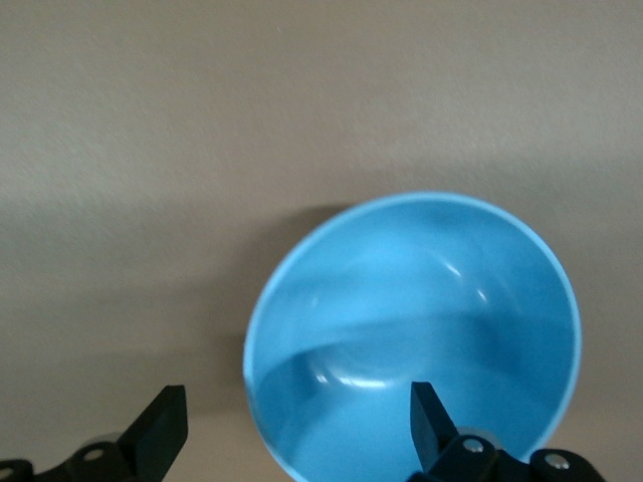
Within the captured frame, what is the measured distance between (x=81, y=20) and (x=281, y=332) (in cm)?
16.2

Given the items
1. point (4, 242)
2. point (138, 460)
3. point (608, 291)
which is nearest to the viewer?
point (138, 460)

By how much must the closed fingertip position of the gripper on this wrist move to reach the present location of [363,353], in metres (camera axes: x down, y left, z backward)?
(-0.009, -0.029, -0.028)

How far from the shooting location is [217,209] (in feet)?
0.610

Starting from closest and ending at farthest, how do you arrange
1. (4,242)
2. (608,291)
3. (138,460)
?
1. (138,460)
2. (4,242)
3. (608,291)

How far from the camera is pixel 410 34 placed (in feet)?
0.597

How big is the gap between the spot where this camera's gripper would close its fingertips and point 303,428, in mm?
19

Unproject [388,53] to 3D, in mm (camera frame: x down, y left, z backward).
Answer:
(-90, -30, -182)

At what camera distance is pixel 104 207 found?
0.596 feet

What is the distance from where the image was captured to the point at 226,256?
190 millimetres

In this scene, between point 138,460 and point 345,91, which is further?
point 345,91

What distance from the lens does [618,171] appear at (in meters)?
0.201

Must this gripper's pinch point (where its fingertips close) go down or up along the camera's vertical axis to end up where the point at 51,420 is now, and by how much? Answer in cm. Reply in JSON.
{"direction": "down", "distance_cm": 2.6}

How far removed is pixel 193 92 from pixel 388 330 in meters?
0.146

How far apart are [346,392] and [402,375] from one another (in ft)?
0.098

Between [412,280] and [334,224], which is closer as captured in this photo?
[334,224]

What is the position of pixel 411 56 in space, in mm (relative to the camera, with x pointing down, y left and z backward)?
(-89, -41, -183)

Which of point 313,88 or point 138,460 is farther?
point 313,88

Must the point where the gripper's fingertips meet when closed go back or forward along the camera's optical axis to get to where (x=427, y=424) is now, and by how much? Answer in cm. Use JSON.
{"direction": "back", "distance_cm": 4.1}

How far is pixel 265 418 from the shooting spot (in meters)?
0.148

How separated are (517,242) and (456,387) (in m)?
0.082

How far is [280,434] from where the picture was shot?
6.13 inches

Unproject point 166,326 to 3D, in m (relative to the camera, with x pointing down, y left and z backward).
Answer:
(0.040, 0.079, -0.193)

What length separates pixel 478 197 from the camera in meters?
0.197

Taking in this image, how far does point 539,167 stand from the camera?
19.7cm

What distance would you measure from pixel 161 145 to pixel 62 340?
0.108 meters

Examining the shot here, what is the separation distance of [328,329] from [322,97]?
0.110 metres
